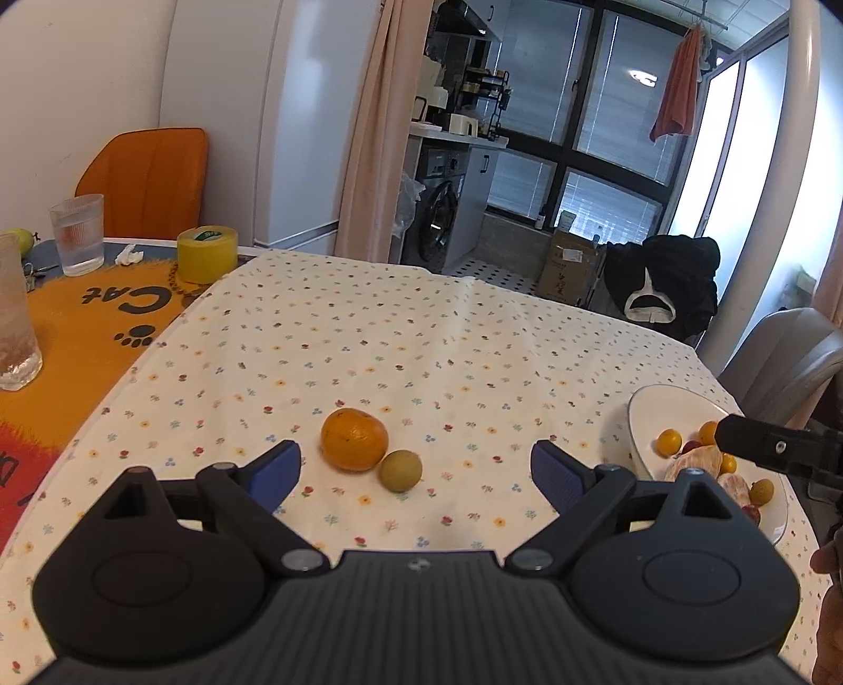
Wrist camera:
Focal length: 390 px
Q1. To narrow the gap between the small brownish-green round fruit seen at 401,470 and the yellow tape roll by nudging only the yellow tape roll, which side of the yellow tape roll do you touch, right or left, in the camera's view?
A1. left

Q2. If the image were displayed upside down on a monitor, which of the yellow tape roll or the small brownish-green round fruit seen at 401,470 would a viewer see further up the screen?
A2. the small brownish-green round fruit

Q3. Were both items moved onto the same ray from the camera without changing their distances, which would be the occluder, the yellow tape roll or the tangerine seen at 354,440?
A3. the tangerine

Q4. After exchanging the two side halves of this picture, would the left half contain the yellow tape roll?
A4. no

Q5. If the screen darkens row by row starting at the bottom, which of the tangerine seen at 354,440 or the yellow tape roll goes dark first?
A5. the tangerine

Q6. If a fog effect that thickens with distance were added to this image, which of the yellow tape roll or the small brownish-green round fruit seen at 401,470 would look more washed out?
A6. the yellow tape roll

